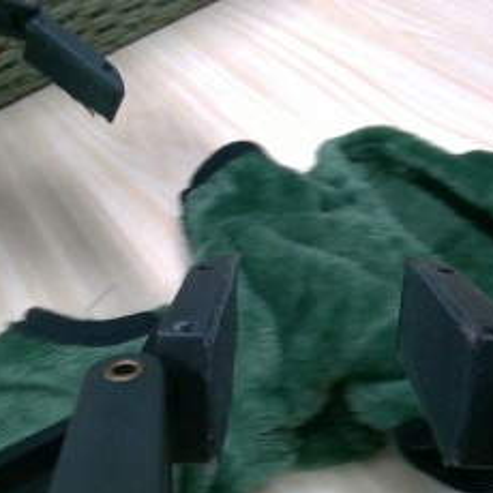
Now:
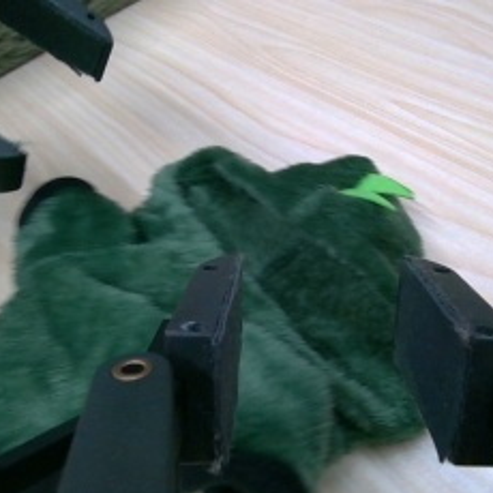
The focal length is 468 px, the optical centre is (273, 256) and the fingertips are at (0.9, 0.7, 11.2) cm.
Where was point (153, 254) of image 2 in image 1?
[346, 223]
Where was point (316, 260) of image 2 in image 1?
[482, 246]
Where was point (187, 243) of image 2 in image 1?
[372, 216]
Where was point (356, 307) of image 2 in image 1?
out of view
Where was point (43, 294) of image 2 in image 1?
[239, 250]
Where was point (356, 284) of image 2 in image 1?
out of view
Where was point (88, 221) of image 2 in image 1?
[276, 185]
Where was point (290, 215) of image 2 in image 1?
[489, 198]
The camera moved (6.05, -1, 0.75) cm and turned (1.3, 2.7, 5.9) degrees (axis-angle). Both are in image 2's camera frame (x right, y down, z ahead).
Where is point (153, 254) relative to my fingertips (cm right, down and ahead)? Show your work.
In image 1: (346, 223)
Lens distortion: small
Corrected for the turn = (346, 223) rotated by (-1.3, -2.7, -5.9) degrees = (320, 228)
Disparity in x = 320 - 153 = 167 px
Pixels from centre = 320 - 273 = 47 px
Depth = (focal length * move right - pixels from centre * move ahead) / disparity = (468 * 6.05 - 47 * 0.75) / 167 = (2831.4 - 35.25) / 167 = 2796.15 / 167 = 16.7 cm
Right of the camera = (x - centre x) * depth / focal length = (153 - 273) * 16.7 / 468 = -4.3 cm
Down from the camera = (y - centre y) * depth / focal length = (254 - 256) * 16.7 / 468 = -0.1 cm
From the fingertips = (right, down, depth) - fingertips = (-4.3, -0.1, 16.7) - (0.9, 0.7, 11.2) = (-5.2, -0.8, 5.5) cm
Between the fingers? no
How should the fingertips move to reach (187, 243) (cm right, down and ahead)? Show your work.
In image 1: (372, 216)
Lens distortion: small
Corrected for the turn = (372, 216) rotated by (-1.3, -2.7, -5.9) degrees = (345, 218)
Disparity in x = 345 - 187 = 158 px
Pixels from centre = 345 - 273 = 72 px
Depth = (focal length * move right - pixels from centre * move ahead) / disparity = (468 * 6.05 - 72 * 0.75) / 158 = (2831.4 - 54) / 158 = 2777.4 / 158 = 17.6 cm
Right of the camera = (x - centre x) * depth / focal length = (187 - 273) * 17.6 / 468 = -3.2 cm
Down from the camera = (y - centre y) * depth / focal length = (243 - 256) * 17.6 / 468 = -0.5 cm
From the fingertips = (right, down, depth) - fingertips = (-3.2, -0.5, 17.6) - (0.9, 0.7, 11.2) = (-4.1, -1.2, 6.4) cm
Between the fingers? no
